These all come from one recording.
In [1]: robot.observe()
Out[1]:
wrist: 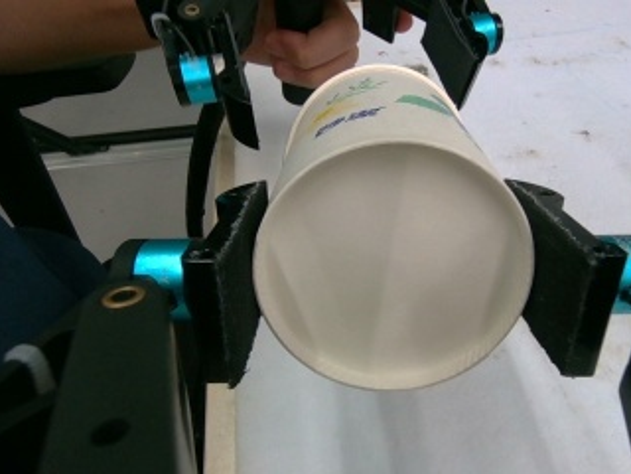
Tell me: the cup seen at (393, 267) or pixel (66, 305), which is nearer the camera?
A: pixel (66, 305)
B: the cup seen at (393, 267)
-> B
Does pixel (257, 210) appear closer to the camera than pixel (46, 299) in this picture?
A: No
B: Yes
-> B
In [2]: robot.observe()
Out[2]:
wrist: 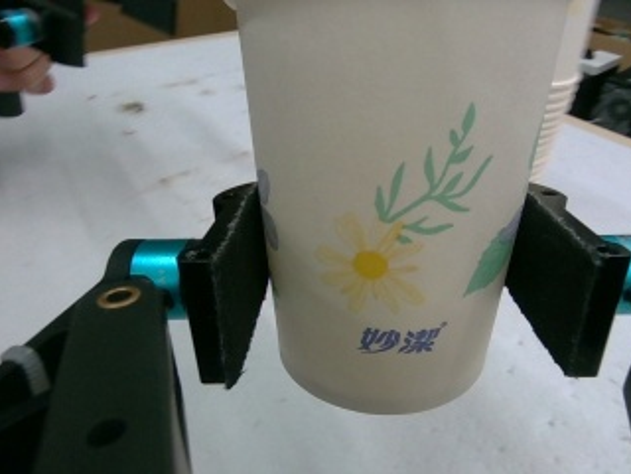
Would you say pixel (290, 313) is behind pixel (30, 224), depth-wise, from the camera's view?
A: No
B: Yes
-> A
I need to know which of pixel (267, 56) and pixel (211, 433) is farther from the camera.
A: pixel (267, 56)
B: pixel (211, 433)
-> B
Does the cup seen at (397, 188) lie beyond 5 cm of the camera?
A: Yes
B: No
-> A
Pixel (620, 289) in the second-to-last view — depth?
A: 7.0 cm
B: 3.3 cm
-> A
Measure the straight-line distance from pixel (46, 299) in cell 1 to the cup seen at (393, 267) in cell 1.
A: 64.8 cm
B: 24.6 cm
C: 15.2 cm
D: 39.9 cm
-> B
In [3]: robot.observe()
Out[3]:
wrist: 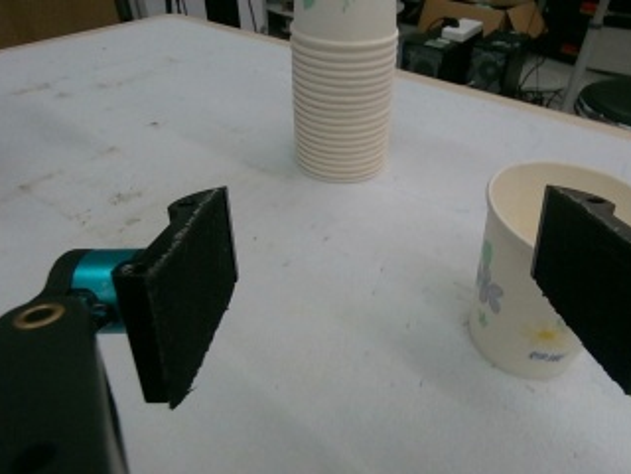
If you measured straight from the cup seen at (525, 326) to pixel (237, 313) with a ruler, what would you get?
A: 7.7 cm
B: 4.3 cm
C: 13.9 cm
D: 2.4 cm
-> C
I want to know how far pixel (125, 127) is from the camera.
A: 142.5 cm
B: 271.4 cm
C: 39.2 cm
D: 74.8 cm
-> C
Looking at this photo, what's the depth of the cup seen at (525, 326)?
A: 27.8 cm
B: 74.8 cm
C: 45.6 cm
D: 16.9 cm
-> D
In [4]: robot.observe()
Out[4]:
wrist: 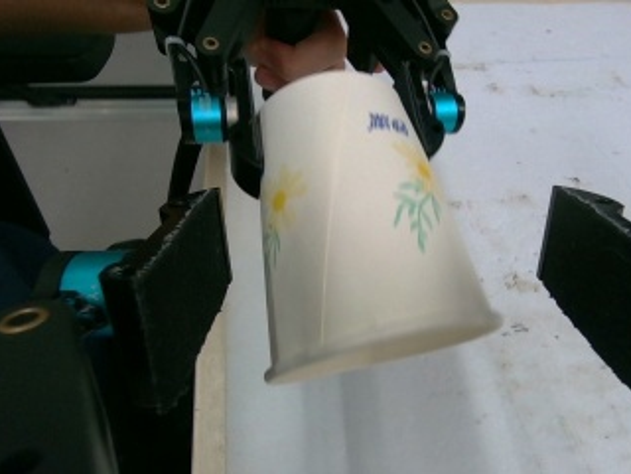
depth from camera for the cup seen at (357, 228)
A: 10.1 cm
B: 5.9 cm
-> A
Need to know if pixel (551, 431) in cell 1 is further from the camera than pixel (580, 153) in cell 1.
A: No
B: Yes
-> A
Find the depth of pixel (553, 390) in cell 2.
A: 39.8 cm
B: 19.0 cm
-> B
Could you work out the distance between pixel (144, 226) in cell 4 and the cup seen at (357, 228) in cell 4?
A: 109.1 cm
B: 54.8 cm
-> A
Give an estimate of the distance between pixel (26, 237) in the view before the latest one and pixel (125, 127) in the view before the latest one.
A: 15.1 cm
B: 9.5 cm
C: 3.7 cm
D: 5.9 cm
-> A
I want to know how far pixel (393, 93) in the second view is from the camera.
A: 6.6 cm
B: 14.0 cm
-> A
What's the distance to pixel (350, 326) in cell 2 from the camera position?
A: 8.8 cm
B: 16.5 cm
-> A
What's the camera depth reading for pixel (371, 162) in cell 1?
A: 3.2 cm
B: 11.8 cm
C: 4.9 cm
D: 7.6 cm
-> D
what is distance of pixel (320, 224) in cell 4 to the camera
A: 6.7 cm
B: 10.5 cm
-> B
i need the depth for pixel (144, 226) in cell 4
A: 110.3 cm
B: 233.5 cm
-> A
